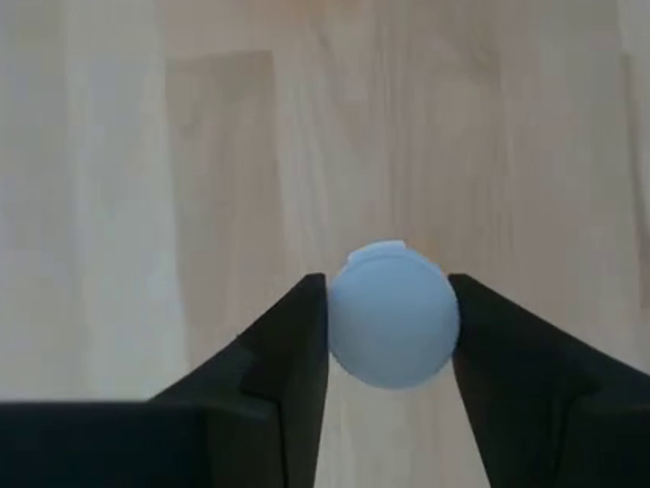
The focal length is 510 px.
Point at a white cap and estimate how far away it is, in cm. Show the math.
Pixel: (391, 301)
Edge pixels: (393, 241), (393, 388)
Span in the image = 388 - 241 = 147 px
Physical span ≈ 2.8 cm
Depth = focal length · physical span / span in the image = 510 · 2.8 / 147 = 9.7 cm
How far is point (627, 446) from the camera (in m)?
0.049
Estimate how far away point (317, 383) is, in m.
0.087
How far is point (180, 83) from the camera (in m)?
0.211
